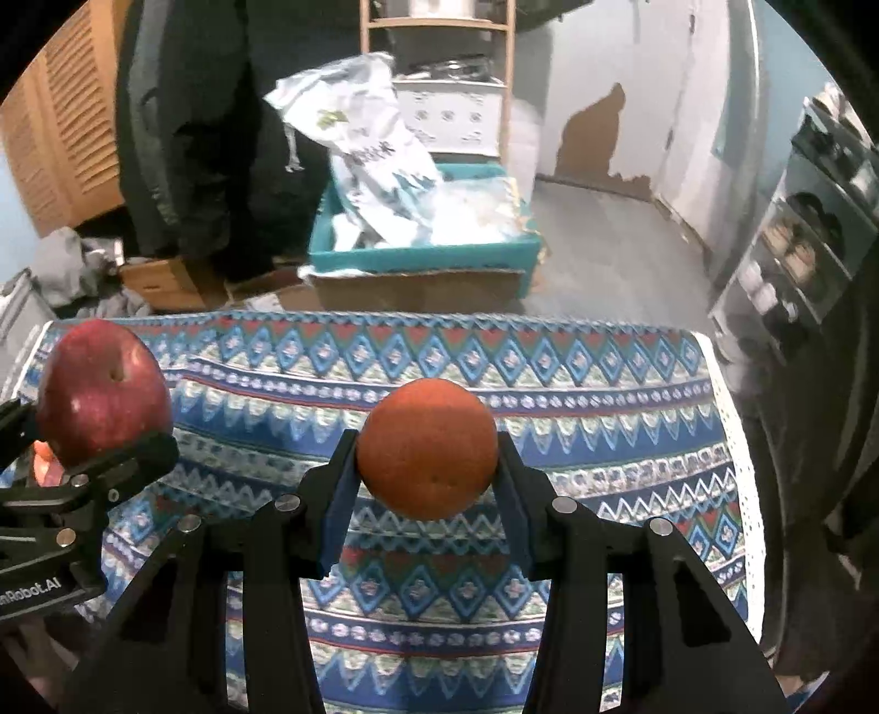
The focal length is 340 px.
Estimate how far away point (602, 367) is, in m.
0.310
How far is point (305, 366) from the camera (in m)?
0.319
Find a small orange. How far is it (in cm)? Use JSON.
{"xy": [428, 442], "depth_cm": 9.2}
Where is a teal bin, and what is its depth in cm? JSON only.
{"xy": [520, 254], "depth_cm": 48.1}
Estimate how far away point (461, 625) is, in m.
0.191
